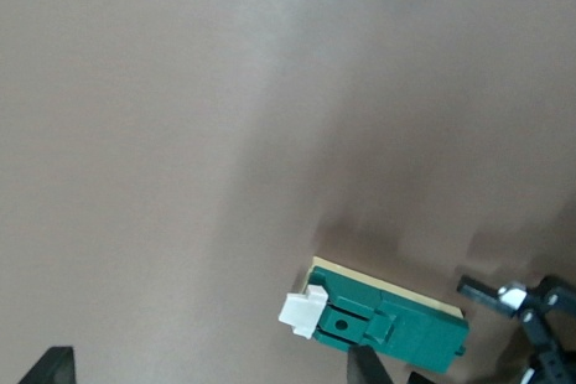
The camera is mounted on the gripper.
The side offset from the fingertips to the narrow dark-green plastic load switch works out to 8.5 centimeters to the right.
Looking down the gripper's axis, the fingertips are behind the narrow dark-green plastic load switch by 16.0 centimeters.
